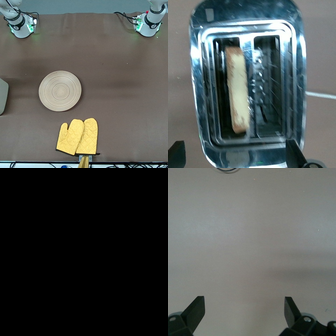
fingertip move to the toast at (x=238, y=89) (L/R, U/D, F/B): 0.0 cm right, 4.4 cm up, 5.3 cm forward.
